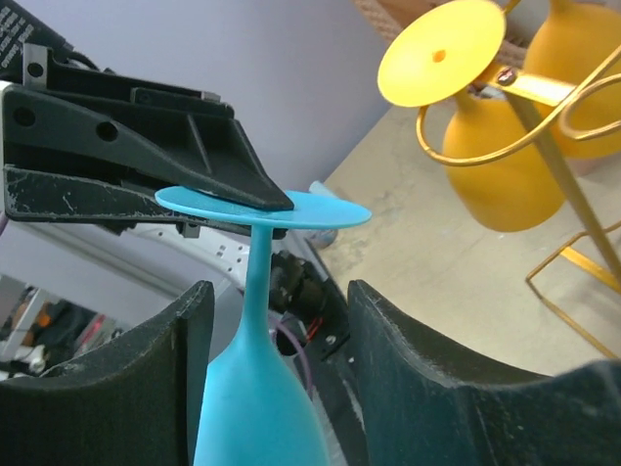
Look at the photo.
The camera is separated from pixel 365,262 by 28.0 inches.
The distance between the lens and pixel 131,314 is 39.7 inches.
From the viewpoint of this photo, pixel 446,73 is 9.6 inches away.
Going straight from pixel 131,314 to pixel 446,73 covers 38.0 inches.
By my estimate, pixel 492,208 is 12.9 inches from the camera.
Along the camera's viewing axis, pixel 195,246 is 23.5 inches out.
